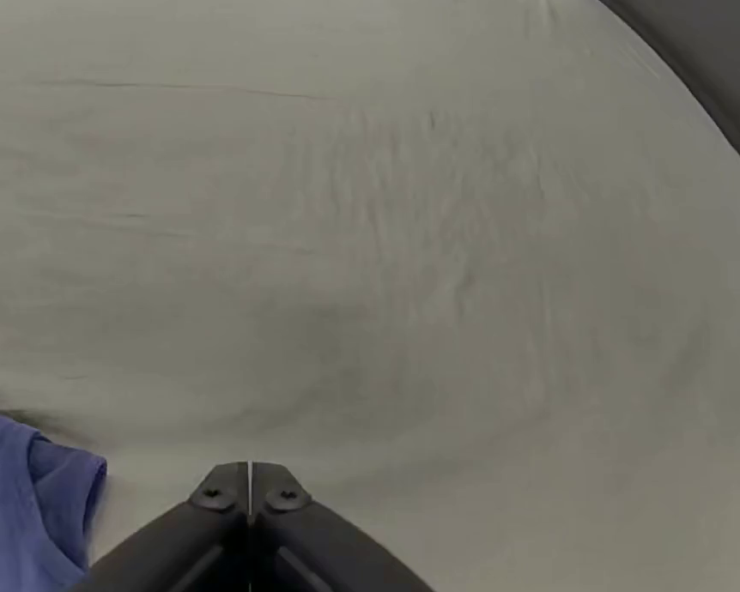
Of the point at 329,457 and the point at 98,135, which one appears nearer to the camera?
the point at 329,457

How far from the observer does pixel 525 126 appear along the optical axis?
1.761 ft

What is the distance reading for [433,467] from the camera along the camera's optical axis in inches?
10.97

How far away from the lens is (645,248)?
1.453 ft

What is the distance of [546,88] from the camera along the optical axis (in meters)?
0.616

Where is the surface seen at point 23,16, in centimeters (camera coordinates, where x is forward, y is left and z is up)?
(56.4, 54.5, 46.3)

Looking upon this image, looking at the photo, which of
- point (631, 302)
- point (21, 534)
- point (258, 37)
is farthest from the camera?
point (258, 37)

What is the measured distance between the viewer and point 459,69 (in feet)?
1.971

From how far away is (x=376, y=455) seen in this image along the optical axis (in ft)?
0.906

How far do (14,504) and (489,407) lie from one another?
0.287 m

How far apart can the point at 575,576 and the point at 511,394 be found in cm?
12.6

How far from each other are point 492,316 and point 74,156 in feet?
1.268

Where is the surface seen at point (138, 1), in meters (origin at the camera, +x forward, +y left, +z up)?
(0.625, 0.352, 0.480)

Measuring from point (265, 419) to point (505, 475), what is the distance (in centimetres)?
14.9

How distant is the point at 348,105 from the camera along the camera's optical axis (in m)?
0.494

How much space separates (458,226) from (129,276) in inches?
10.45

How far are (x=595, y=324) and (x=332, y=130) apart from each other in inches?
11.73

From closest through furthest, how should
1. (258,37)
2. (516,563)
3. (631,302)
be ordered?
(516,563) → (631,302) → (258,37)

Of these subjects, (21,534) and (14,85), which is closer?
(21,534)

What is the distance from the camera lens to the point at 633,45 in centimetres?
86.4

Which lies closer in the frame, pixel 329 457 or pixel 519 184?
pixel 329 457

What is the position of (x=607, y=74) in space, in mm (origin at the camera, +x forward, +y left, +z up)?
(710, -414, 347)

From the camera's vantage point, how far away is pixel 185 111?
1.454 ft
